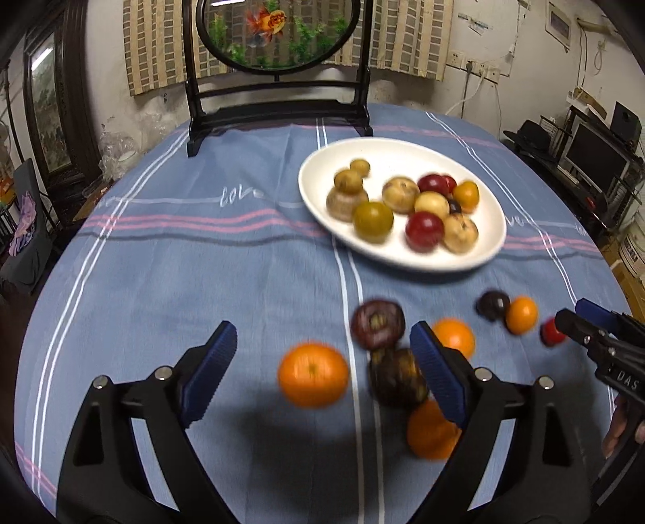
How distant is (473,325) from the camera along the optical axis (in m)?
0.19

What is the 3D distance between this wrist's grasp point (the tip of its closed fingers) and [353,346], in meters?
0.06

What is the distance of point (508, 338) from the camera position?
173 mm

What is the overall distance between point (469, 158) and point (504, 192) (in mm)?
112

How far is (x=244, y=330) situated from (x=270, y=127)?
0.43 m

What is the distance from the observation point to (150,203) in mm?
279

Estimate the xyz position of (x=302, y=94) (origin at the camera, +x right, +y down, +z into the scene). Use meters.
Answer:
(-0.090, -0.729, 0.946)

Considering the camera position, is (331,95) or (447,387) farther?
(331,95)

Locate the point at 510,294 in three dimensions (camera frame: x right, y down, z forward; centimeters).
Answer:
(19.8, 4.1, 20.3)

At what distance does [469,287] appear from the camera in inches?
8.34

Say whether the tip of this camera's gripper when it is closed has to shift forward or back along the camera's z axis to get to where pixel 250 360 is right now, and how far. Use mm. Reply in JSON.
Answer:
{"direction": "forward", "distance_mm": 34}

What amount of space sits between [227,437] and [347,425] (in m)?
0.08

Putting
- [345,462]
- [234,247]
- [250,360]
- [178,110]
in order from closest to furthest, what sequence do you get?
[345,462]
[250,360]
[234,247]
[178,110]

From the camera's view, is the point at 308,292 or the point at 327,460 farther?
the point at 308,292

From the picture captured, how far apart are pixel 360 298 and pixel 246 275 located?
0.10 meters

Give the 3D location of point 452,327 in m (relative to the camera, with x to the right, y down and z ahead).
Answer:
(0.091, 0.051, 0.152)

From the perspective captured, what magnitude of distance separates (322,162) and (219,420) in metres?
0.30

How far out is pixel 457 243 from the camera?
0.723 ft

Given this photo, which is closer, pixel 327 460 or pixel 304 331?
pixel 327 460

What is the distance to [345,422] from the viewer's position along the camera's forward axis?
0.451ft

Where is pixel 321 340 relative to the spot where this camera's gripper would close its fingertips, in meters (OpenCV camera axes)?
(0.000, 0.028, 0.047)

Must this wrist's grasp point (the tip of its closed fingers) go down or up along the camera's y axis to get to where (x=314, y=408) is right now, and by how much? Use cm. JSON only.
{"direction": "down", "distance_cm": 6.0}

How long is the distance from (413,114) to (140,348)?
716 millimetres

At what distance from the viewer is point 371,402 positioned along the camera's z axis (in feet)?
0.48

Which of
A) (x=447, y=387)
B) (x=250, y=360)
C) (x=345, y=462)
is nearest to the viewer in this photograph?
(x=447, y=387)

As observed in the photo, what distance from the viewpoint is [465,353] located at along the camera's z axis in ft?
0.47

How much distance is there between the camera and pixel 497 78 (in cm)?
79.6
